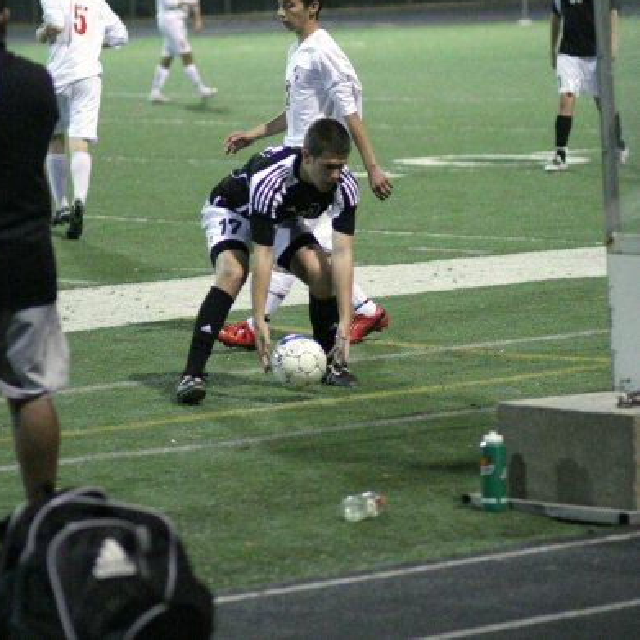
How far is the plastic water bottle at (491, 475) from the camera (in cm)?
1519.5
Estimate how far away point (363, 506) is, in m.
15.109
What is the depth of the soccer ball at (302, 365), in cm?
2004.7
